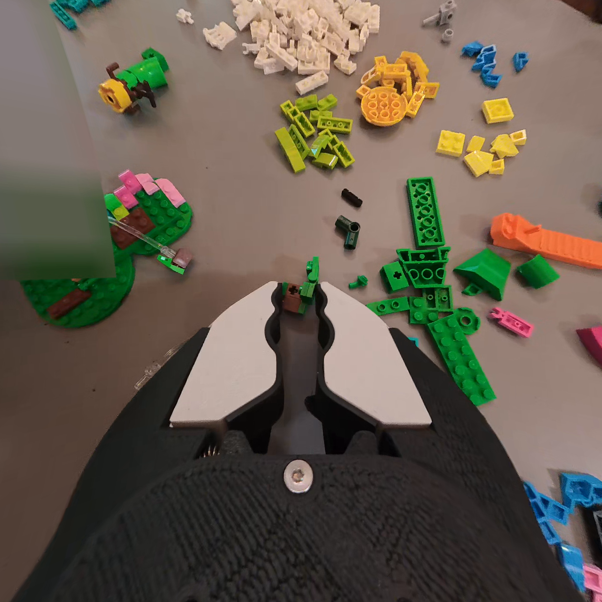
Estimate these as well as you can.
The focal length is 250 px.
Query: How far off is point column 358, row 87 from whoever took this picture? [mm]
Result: Somewhere near 190 mm.
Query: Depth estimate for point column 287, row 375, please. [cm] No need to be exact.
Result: Roughly 14 cm.
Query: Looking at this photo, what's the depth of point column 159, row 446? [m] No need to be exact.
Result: 0.06 m.
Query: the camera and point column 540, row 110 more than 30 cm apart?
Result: no
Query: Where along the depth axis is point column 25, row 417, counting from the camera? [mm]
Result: I'd say 142 mm.
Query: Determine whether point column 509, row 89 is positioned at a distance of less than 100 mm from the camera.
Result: no
